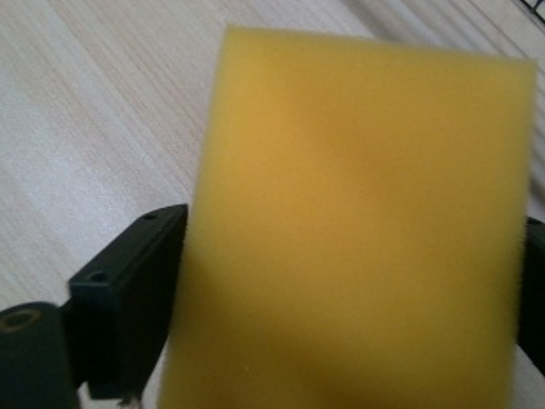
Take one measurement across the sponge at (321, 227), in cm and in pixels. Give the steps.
True span ≈ 6.4 cm
Edges: (192, 217), (520, 243)
Span in the image = √((520 − 192)² + (243 − 217)²) = 329 px
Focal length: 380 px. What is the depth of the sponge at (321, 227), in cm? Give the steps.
Depth = focal length × true span ÷ span in the image = 380 × 6.4 ÷ 329 = 7.4 cm
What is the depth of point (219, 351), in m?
0.073
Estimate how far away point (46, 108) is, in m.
0.119
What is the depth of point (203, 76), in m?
0.116
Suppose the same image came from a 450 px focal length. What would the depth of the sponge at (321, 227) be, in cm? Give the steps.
Depth = focal length × true span ÷ span in the image = 450 × 6.4 ÷ 329 = 8.8 cm
